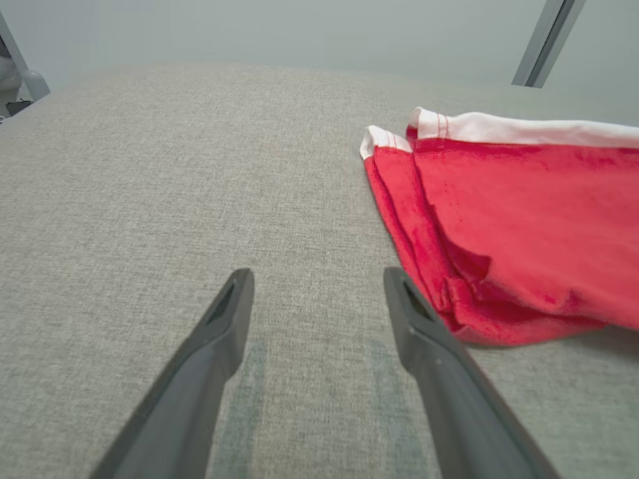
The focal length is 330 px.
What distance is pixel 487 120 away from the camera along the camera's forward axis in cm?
20.3

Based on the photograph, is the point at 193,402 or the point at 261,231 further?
the point at 261,231

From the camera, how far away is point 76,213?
0.581 feet

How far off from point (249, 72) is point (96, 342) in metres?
0.29

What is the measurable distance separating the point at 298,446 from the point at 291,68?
0.34 metres

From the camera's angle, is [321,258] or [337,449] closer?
[337,449]

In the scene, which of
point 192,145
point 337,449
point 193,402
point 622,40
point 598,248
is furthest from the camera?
point 622,40

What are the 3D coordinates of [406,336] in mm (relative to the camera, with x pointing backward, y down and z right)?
(-81, 25, 22)

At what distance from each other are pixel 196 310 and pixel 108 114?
8.24 inches

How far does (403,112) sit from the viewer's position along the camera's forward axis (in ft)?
0.88

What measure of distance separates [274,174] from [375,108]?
0.12 meters

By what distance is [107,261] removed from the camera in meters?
0.15

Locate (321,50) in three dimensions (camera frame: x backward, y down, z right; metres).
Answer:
(-0.604, -0.342, 0.003)

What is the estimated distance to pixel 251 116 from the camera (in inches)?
10.02

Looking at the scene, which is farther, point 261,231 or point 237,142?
point 237,142

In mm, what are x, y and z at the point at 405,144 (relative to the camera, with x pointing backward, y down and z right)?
(-211, -61, 55)

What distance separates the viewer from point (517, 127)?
0.20 meters

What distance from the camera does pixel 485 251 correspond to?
146 millimetres

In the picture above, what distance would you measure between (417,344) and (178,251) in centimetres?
12.3

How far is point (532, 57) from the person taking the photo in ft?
1.93

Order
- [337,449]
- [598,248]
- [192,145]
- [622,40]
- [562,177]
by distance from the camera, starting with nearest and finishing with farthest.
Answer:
[337,449]
[598,248]
[562,177]
[192,145]
[622,40]

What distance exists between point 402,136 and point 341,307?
0.15 meters

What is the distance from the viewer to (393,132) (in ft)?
0.79
